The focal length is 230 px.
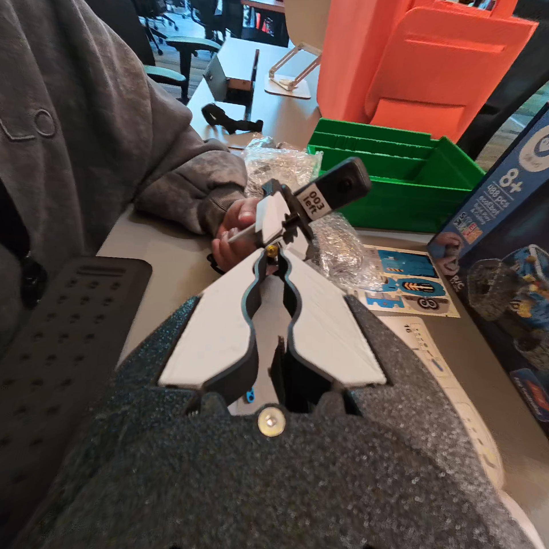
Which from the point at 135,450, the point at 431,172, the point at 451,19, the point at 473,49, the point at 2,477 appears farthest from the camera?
the point at 431,172

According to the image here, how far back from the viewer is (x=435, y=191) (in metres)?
0.361

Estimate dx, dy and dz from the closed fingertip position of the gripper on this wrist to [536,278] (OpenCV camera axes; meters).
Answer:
(0.297, 0.020, 0.108)

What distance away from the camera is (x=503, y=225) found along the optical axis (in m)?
0.292

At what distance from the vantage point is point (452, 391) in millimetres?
261

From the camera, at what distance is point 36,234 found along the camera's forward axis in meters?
0.236

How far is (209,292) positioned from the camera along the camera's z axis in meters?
0.097

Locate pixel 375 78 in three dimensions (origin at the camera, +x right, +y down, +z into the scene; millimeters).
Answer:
(184, -356, 419)

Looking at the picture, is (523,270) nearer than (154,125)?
Yes

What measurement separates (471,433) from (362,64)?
59.0 centimetres

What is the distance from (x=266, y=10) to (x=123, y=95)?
2.668 meters

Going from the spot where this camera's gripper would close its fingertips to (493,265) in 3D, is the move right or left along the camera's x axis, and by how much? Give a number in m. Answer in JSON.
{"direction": "right", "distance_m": 0.292}

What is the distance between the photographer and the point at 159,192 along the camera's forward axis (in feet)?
1.124

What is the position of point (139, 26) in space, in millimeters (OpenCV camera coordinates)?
(-555, -1016, 945)

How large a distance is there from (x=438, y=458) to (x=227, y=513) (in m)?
0.044

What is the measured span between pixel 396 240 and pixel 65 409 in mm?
500

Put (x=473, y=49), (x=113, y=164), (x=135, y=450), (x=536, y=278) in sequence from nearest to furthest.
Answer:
1. (x=135, y=450)
2. (x=536, y=278)
3. (x=113, y=164)
4. (x=473, y=49)

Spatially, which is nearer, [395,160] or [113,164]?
[113,164]

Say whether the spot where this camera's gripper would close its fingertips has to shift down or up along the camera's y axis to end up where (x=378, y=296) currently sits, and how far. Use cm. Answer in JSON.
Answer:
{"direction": "down", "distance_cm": 4.7}

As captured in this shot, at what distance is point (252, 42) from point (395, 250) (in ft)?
4.927

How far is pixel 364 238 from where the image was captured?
0.417m

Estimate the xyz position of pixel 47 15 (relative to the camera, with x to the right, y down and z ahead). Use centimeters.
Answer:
(-20.9, -23.8, 21.2)

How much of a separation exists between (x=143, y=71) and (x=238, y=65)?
904 millimetres

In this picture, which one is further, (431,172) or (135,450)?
(431,172)

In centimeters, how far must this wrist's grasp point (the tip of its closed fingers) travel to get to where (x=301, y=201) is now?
16.2

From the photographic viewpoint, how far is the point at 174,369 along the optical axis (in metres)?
0.067

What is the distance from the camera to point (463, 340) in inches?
12.51
